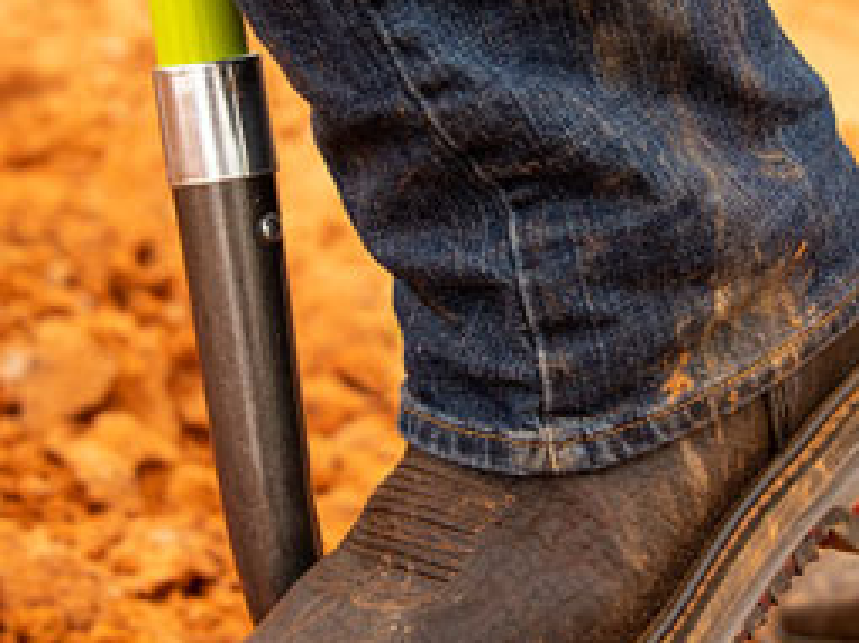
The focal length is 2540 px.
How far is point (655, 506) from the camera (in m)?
0.806
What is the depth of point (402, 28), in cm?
73.4
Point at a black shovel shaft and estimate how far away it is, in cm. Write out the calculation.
Pixel: (244, 318)
Endpoints: (210, 62), (277, 600)
Size in pixels = sqrt((277 - 210)^2 + (600 - 62)^2) = 542 px
Real size ≈ 17.6 cm
Depth = focal length * real size / size in pixels = 2540 * 17.6 / 542 = 82.5 cm
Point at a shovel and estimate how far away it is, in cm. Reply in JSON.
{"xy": [271, 435], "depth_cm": 83.2}
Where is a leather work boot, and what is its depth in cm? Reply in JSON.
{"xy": [527, 627], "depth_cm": 79.0}
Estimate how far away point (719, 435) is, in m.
0.819
